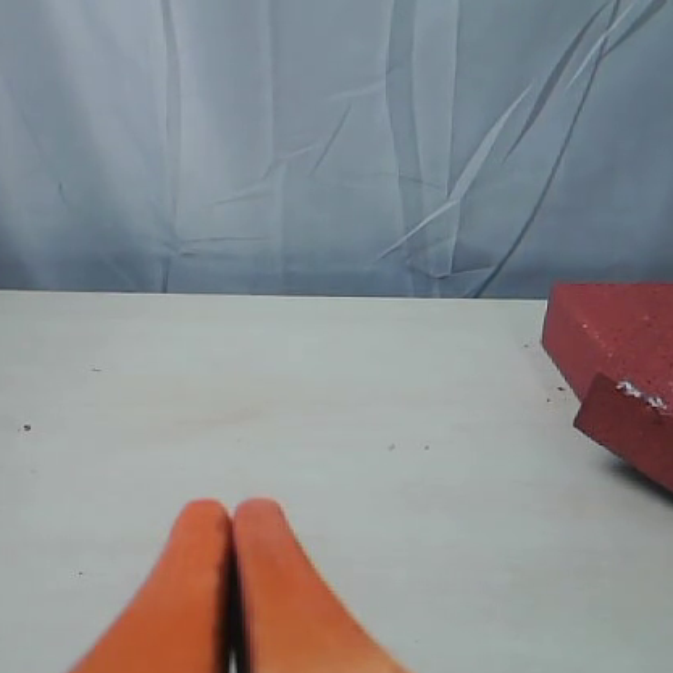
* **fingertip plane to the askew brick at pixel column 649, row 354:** 35 cm
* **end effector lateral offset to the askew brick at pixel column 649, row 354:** 25 cm to the right
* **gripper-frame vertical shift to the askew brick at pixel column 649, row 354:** 10 cm down
